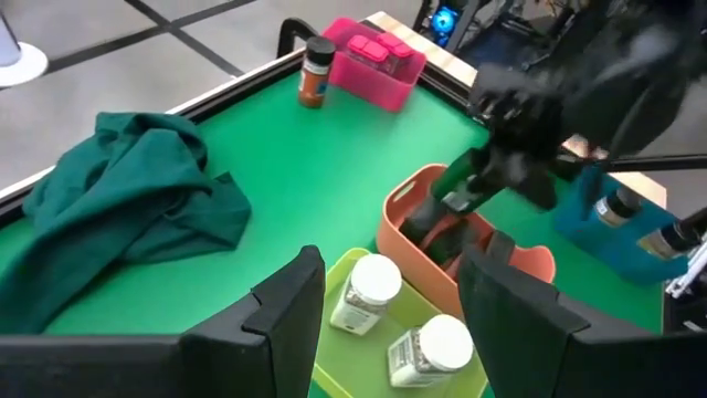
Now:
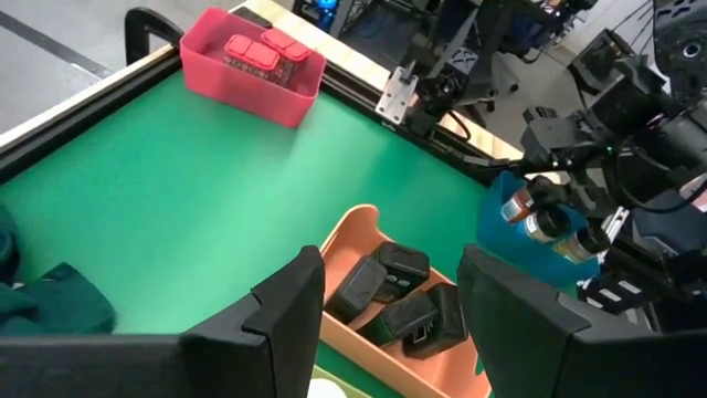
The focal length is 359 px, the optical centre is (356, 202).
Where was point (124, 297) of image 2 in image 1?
[257, 203]
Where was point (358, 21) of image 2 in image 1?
[472, 45]
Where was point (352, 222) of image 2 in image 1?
[426, 175]
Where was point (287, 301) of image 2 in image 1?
on the gripper
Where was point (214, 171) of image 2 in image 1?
[328, 134]
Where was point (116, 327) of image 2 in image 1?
[251, 219]
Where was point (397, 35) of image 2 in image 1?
[512, 59]
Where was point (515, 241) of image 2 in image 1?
[590, 229]
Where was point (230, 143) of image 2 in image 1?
[342, 117]
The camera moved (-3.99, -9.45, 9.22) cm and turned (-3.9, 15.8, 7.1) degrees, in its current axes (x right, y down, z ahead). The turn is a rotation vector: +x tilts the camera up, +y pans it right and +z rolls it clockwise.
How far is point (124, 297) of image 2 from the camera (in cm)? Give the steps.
Match in image 1: (257, 203)
Lens distortion: small
Without the rotation = (257, 203) rotated by (3.9, -15.8, -7.1) degrees = (138, 198)
Disparity in y = 198 − 297 = -99 px
Pixels from centre = 198 − 202 = -4 px
Depth = (focal length × move down − pixels from centre × move ahead) ÷ disparity = (359 × (-9.45) − (-4) × 9.22) ÷ (-99) = (-3392.55 − (-36.88)) ÷ (-99) = -3355.67 ÷ (-99) = 33.9 cm
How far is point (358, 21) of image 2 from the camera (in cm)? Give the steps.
Match in image 1: (472, 45)
Lens distortion: small
Without the rotation = (472, 45) rotated by (3.9, -15.8, -7.1) degrees = (350, 15)
Disparity in x = 350 − 358 = -8 px, too small to triangulate
Depth ≈ 243.0 cm
